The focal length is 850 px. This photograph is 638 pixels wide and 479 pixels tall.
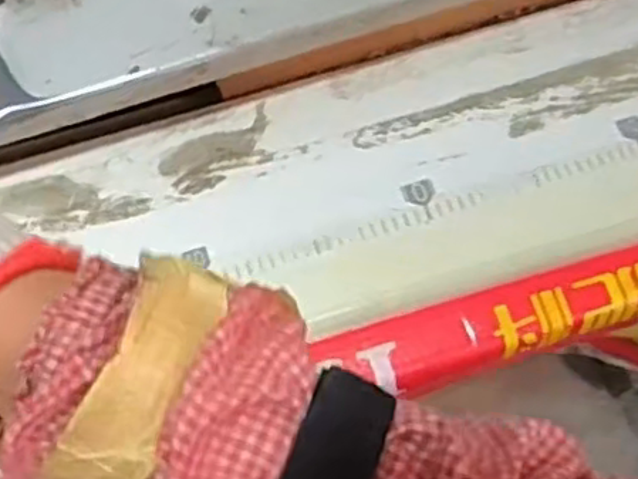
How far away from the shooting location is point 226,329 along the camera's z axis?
0.752ft

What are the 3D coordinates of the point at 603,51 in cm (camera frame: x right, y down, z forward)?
(13.1, -8.7, 40.0)

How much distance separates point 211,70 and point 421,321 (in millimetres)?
133

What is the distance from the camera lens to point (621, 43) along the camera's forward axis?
0.403m

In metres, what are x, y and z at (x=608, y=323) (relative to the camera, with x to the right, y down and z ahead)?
(0.119, 0.034, 0.360)

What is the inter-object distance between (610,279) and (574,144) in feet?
0.213

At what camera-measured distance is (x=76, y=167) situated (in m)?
0.370

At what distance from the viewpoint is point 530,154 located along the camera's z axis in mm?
381

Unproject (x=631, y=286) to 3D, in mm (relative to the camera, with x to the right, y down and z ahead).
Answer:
(128, 19, 357)

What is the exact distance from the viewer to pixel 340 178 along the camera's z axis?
1.225 feet

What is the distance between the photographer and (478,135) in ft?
1.258

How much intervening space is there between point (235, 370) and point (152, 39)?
0.535 feet

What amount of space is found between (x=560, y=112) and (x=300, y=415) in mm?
224

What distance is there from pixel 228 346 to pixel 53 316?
0.047 meters

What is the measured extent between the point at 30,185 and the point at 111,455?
182mm

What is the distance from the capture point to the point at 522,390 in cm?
113.7

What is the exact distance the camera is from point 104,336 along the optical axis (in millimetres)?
218

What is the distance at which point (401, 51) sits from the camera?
1.310 feet
